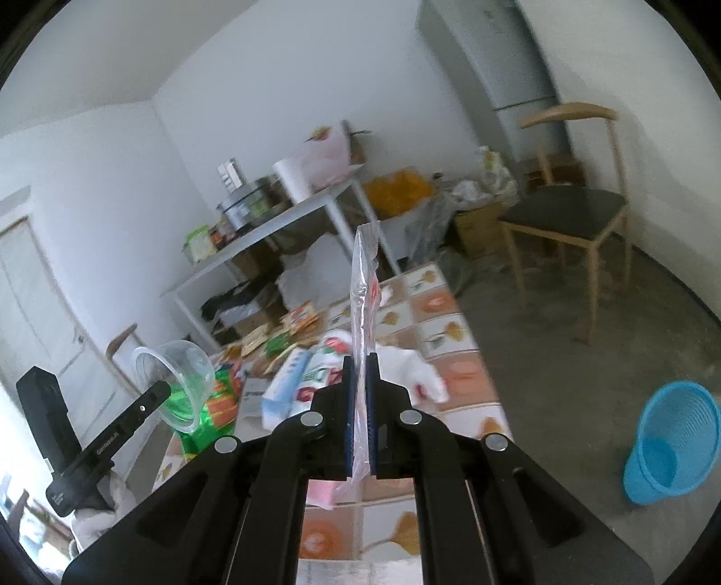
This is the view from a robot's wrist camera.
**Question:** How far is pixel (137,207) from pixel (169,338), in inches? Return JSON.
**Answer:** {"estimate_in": 44.1}

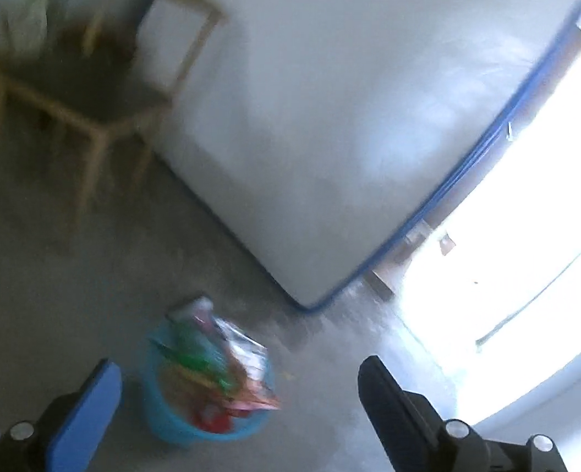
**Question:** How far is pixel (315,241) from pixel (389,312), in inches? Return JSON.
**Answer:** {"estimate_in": 27.9}

